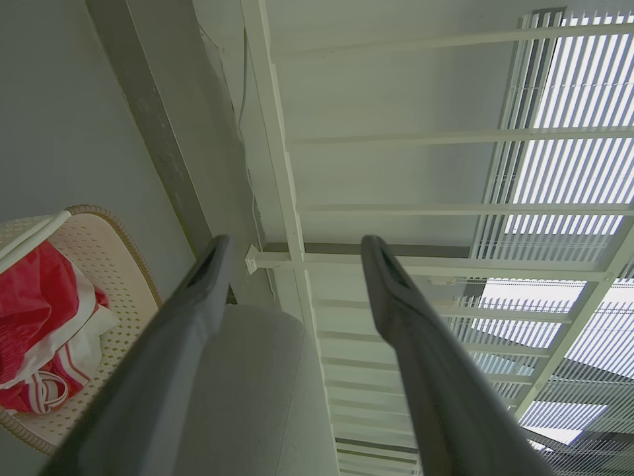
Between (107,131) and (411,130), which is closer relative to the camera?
(107,131)

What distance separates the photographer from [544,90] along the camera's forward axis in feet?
2.58

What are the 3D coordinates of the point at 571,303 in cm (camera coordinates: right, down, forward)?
(81.3, 21.0, 109.5)

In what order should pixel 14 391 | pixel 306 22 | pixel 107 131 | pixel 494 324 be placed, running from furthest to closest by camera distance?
pixel 494 324 → pixel 306 22 → pixel 107 131 → pixel 14 391

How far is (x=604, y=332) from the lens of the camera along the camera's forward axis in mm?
1260

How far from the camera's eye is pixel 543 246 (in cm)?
103.6

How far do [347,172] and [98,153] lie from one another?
746 millimetres

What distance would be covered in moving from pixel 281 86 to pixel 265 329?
0.68m

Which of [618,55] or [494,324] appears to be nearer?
[618,55]

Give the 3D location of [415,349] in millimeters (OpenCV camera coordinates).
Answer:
(20, 23, 69)

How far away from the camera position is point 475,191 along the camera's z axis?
3.533 ft

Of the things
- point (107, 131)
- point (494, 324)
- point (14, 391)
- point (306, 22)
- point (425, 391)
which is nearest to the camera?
point (425, 391)

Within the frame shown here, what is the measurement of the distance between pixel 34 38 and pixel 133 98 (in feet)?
0.61

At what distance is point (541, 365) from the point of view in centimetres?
113.1

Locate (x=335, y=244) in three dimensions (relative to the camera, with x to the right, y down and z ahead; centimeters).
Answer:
(7.3, 2.6, 130.2)

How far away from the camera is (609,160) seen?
0.85 metres

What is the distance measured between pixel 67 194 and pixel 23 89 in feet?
0.51

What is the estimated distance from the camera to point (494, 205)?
0.83 metres

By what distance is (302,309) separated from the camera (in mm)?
1152

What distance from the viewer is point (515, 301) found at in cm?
113.5

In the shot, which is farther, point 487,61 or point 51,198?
point 487,61

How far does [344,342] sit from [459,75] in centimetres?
101.2

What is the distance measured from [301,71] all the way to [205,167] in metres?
0.39
